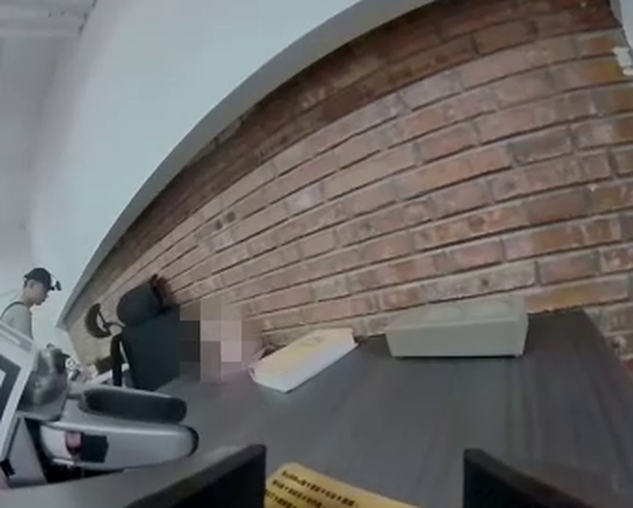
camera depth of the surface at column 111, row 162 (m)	1.085
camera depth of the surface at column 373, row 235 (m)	0.642
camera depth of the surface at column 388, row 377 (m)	0.439
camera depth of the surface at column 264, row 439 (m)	0.370
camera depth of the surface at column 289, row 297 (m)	0.815
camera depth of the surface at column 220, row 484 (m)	0.059
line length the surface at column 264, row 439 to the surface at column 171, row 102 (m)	0.902
